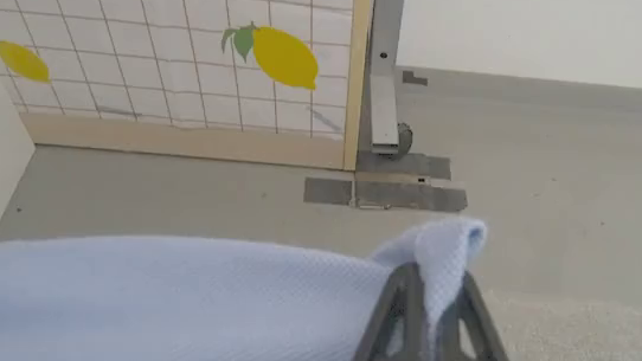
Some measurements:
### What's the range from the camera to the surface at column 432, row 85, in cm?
~112.5 centimetres

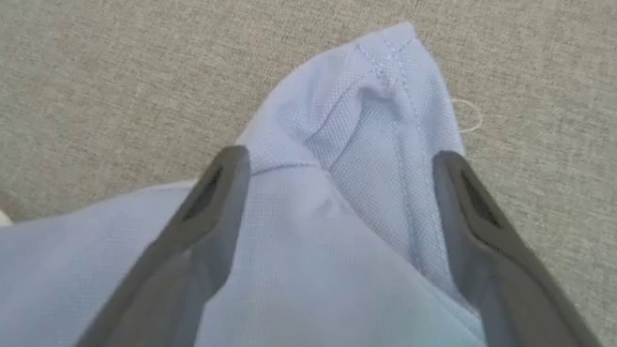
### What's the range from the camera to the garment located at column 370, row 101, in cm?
~14.2 centimetres

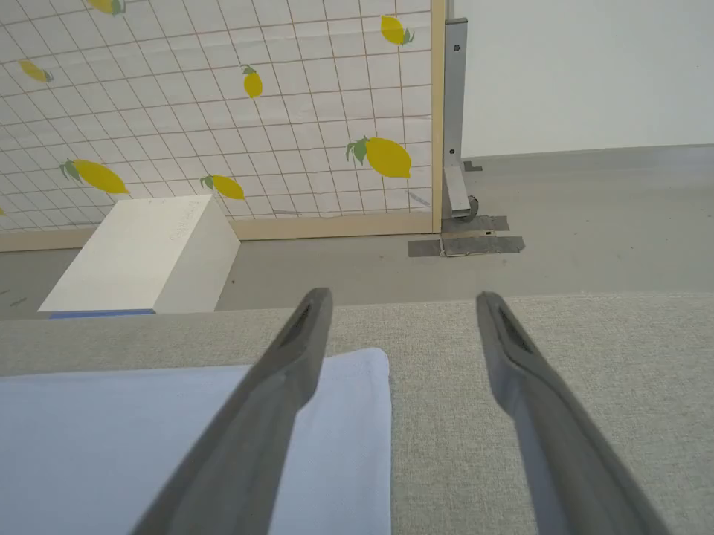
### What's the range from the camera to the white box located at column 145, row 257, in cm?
~70.4 centimetres

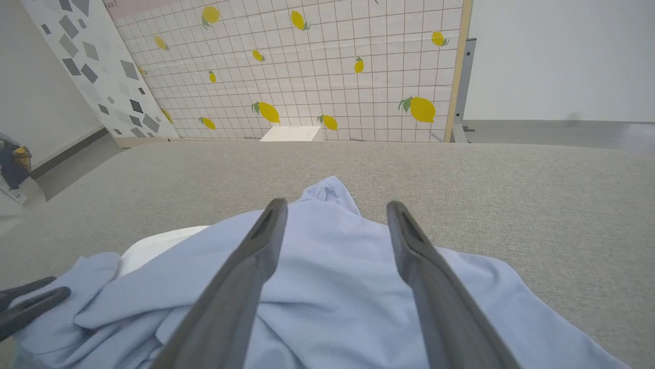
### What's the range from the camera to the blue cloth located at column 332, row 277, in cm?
~20.3 centimetres

